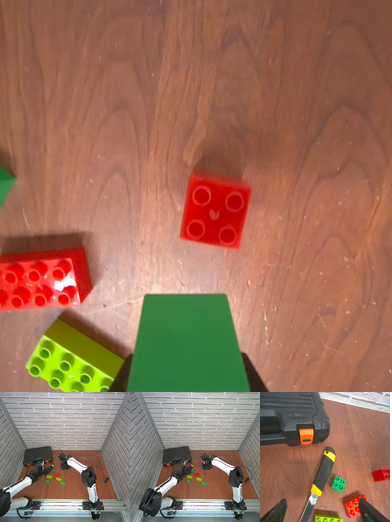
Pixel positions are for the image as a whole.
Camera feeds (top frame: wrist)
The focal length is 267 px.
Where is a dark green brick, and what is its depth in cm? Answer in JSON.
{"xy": [186, 354], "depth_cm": 7.4}
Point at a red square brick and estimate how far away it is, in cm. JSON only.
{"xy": [215, 210], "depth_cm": 13.9}
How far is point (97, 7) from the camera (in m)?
0.152
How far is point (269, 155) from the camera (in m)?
0.167
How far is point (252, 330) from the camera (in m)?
0.196
